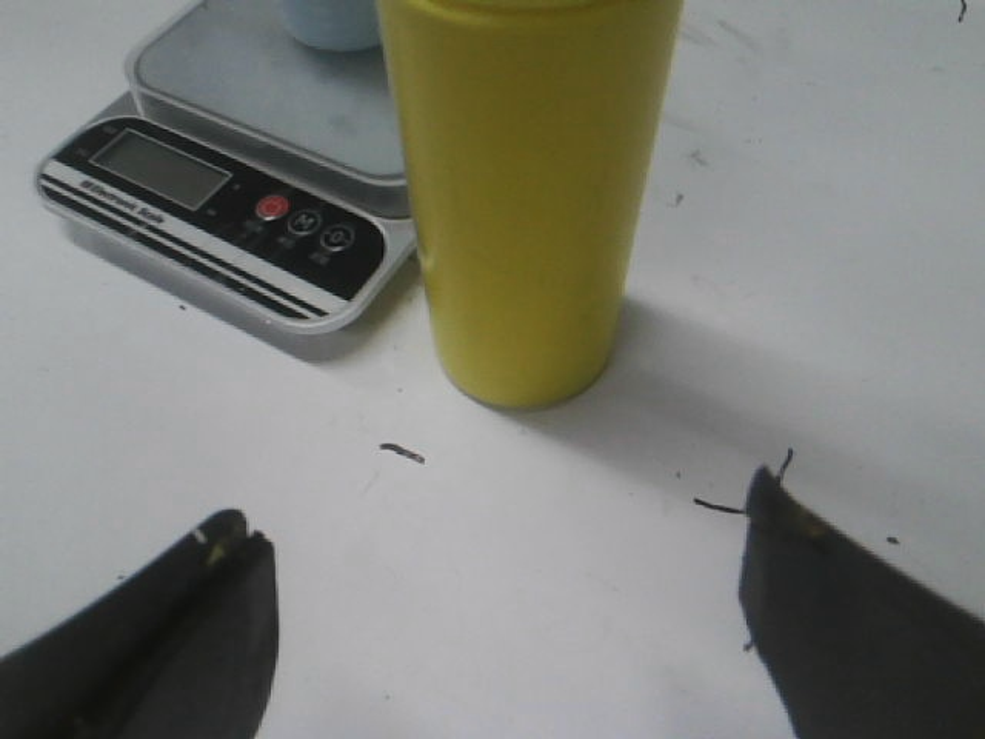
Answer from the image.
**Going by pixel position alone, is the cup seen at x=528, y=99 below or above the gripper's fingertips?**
above

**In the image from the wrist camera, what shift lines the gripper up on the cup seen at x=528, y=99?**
0.4 cm to the right, 6.5 cm up

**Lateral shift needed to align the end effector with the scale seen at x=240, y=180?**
9.6 cm to the left

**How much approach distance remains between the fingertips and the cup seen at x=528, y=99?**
5.6 cm

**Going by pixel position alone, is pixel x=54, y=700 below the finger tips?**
yes

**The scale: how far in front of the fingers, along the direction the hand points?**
18.7 cm

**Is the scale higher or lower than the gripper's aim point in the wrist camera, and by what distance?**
3.1 cm up

